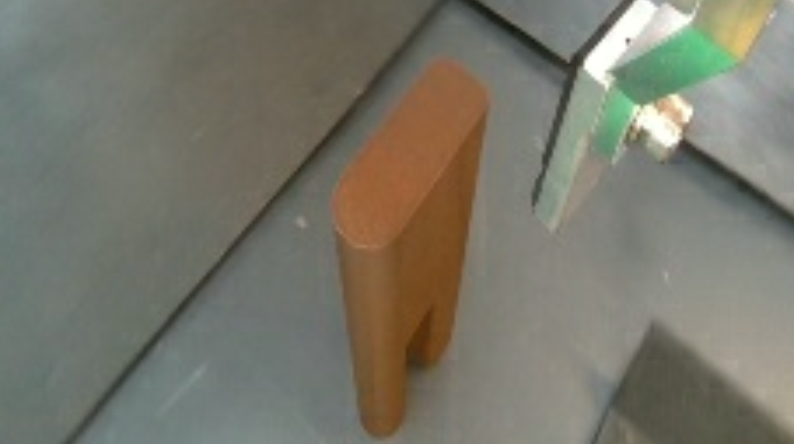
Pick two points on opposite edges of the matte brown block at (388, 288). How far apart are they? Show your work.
Real span ≈ 14.5 cm
Edges: (366, 426), (423, 74)
Span in the image = √((423 - 366)² + (426 - 74)²) = 357 px
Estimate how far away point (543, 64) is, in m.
0.40
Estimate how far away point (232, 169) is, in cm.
32.2
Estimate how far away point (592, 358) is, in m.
0.30
